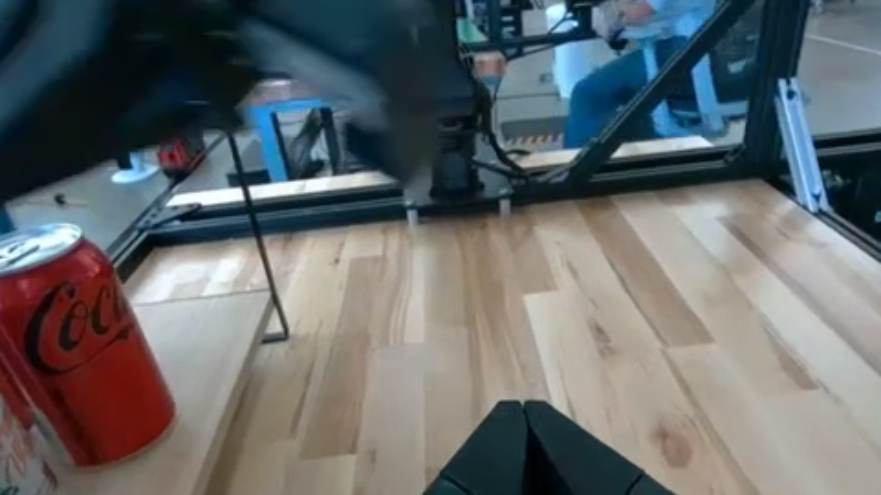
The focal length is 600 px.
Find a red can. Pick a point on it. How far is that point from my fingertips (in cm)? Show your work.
Where the fingertips would meet: pixel (525, 430), depth: about 11.0 cm
Red can: pixel (41, 292), depth: about 27.2 cm
Forward = object depth - fingertip depth = 27.2 - 11.0 = 16.2 cm
Right of the fingertips: about -20.9 cm
Down from the fingertips: about -3.5 cm
Straight-line distance = sqrt(forward^2 + right^2 + down^2) = sqrt(16.2^2 + (-20.9)^2 + (-3.5)^2) = 26.7 cm
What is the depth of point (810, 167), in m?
0.625
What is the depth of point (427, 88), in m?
0.139
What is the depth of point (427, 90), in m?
0.139
